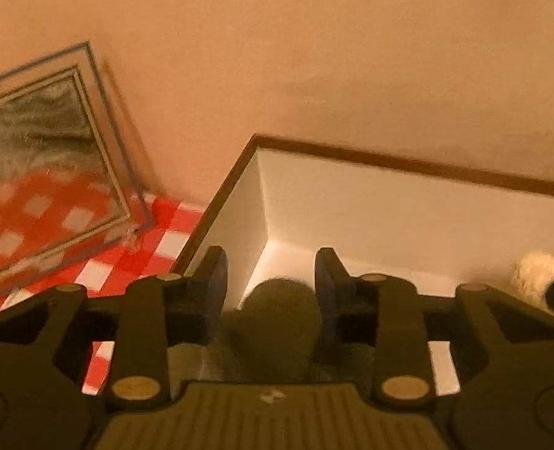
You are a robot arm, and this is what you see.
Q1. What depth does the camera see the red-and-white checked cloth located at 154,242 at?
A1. 16.2 in

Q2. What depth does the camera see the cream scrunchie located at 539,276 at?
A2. 7.4 in

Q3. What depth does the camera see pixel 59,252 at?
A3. 15.0 in

